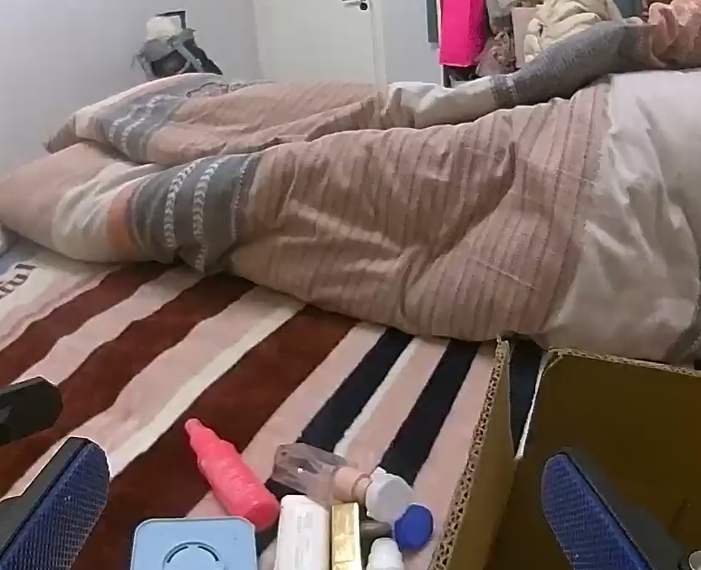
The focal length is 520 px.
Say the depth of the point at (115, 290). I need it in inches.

25.0 inches

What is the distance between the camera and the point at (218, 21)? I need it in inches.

115.6 inches

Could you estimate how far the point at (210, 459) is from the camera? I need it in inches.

14.1 inches

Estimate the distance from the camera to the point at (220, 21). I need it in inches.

116.2 inches

